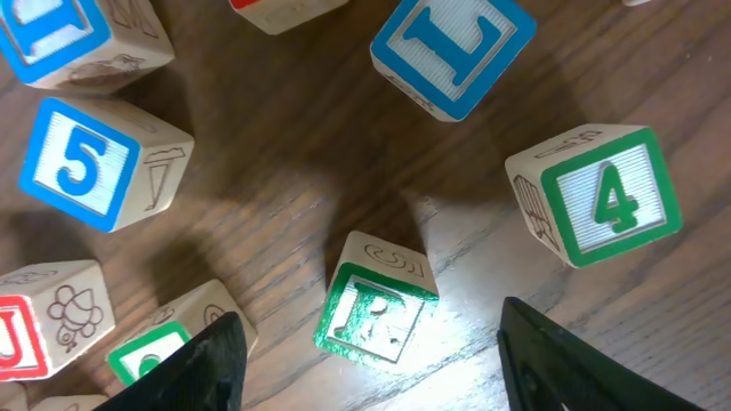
If the wooden cube at (448, 45) is your reference, is the block at (107, 155) up or down in this image?
down

Pretend the robot grabs the wooden cube at (448, 45) and brings it to the block at (107, 155). Does the gripper carry it left or right in the frame?
left

gripper goes 60 mm forward, fingertips short of the block at (107, 155)? True or false?
false

